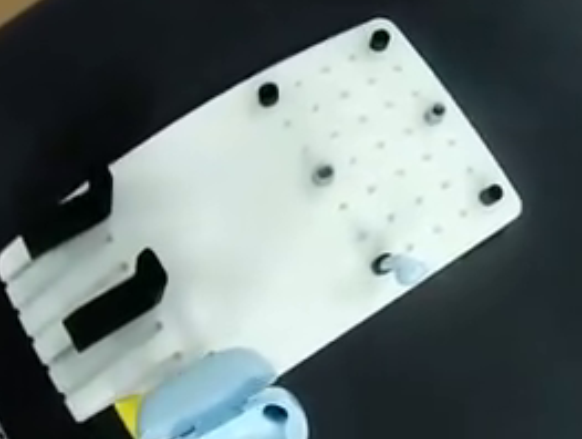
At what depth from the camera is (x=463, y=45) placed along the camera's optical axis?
0.978 feet

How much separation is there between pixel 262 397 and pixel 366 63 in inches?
8.76

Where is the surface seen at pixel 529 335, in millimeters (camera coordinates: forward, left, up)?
(255, -146, -68)

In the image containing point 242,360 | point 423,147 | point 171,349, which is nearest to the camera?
point 242,360

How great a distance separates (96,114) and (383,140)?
0.604ft

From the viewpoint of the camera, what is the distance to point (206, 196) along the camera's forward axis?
0.267m

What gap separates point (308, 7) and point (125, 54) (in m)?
0.126

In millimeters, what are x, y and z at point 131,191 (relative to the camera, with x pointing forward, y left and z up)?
(268, 94, 20)

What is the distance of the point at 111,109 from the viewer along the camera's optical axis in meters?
0.287

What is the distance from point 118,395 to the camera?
9.51 inches

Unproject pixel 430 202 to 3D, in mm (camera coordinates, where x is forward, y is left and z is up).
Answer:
(267, -81, 11)

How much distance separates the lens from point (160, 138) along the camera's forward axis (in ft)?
0.906

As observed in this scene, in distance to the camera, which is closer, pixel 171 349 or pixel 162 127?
pixel 171 349

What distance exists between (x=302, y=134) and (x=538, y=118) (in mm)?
162

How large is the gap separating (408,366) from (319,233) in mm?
91

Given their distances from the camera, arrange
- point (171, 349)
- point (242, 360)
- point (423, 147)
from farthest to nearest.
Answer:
point (423, 147) → point (171, 349) → point (242, 360)

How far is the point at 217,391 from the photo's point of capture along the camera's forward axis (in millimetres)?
133

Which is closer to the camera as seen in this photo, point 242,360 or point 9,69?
point 242,360

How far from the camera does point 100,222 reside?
10.30 inches

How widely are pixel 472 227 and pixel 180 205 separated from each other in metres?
0.171

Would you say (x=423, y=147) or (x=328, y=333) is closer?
(x=328, y=333)

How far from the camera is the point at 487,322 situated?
25.7 cm

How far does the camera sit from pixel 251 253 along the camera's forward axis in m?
0.260
